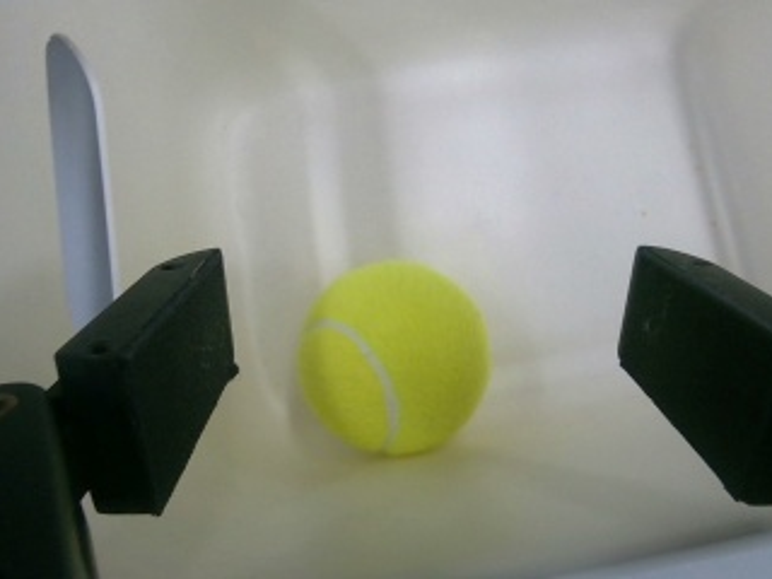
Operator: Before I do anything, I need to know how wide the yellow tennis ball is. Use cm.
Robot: 7.1
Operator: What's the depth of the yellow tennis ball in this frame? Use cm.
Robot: 18.8
